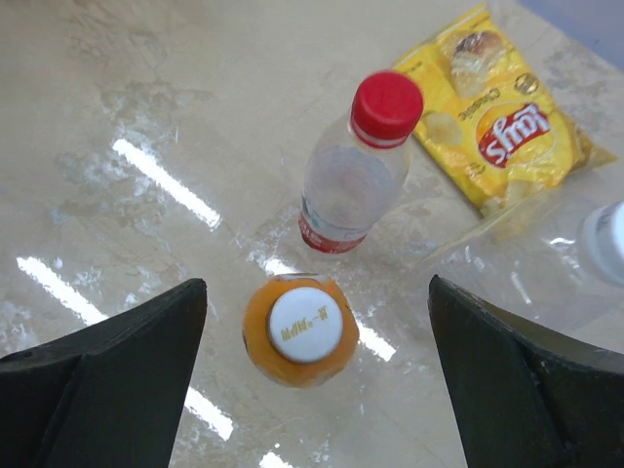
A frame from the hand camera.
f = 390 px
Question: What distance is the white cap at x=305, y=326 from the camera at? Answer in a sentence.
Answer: The camera depth at the white cap at x=305, y=326 is 17.8 cm.

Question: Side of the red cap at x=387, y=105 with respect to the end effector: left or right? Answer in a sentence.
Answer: To line up with the red cap at x=387, y=105, the gripper must shift right.

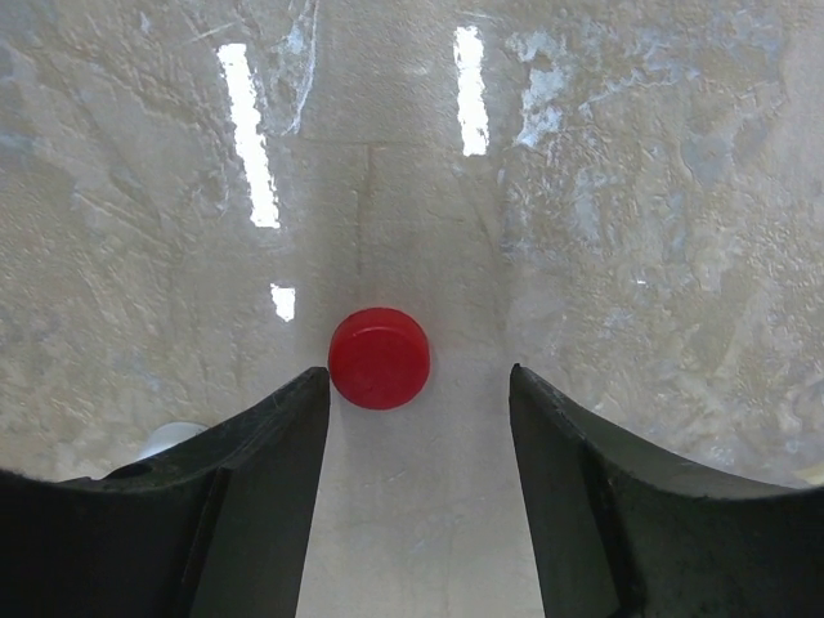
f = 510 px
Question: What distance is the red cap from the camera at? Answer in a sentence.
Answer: The camera depth at the red cap is 15.5 cm.

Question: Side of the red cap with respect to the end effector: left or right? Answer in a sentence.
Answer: To line up with the red cap, the gripper must shift left.

